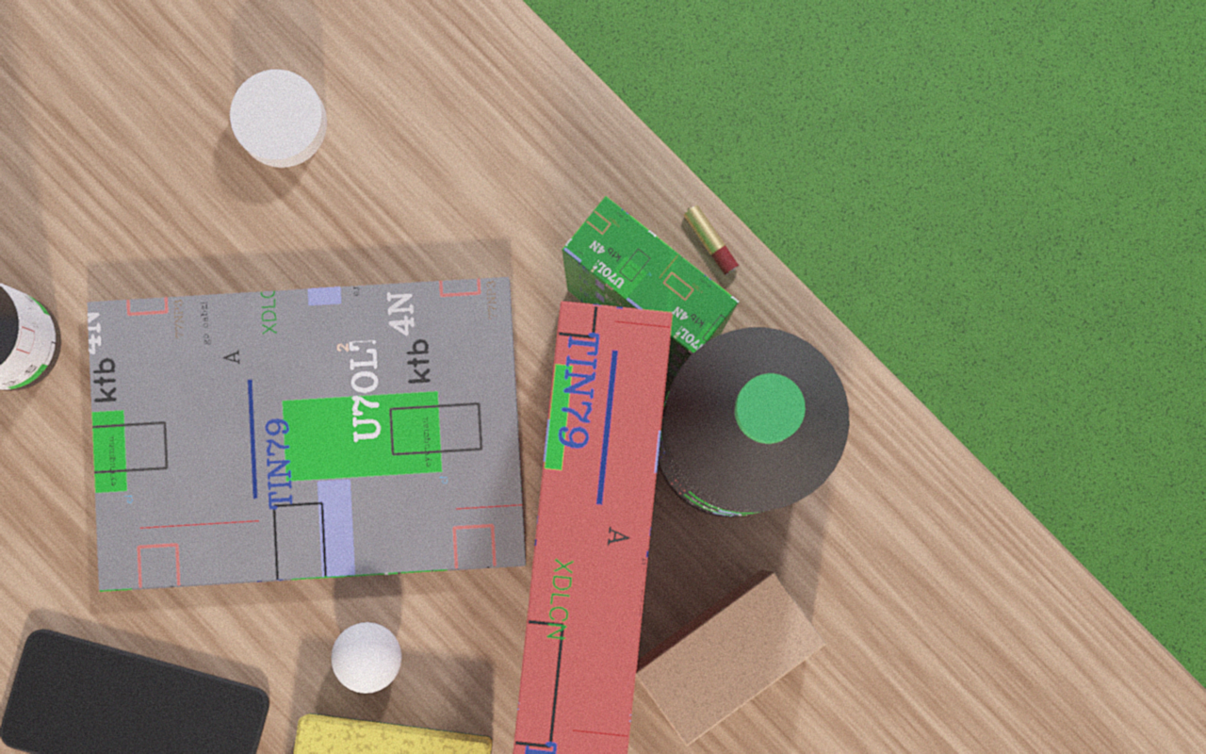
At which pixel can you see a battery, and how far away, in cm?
(710, 239), 124.0 cm

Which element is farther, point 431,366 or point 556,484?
point 431,366

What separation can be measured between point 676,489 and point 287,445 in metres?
0.231

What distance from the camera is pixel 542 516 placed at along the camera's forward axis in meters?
0.953

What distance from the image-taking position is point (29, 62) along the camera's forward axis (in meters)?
1.259

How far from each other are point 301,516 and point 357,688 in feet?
0.345

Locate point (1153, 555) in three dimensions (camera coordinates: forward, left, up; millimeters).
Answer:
(2021, -527, -171)

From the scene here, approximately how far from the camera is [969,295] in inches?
80.34

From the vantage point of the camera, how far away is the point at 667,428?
39.68 inches

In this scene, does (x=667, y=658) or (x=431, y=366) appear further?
(x=431, y=366)

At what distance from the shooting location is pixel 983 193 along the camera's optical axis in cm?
204.9

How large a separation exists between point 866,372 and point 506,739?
301 millimetres

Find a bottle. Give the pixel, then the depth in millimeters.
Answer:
(752, 423), 930 millimeters

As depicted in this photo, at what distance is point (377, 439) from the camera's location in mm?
1228

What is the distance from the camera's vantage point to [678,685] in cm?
113.8

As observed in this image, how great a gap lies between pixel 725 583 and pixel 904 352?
0.844m

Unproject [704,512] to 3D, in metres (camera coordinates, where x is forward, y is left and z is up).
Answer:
(1.229, -0.059, -0.079)

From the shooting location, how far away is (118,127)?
1.256 metres

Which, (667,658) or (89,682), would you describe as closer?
(667,658)
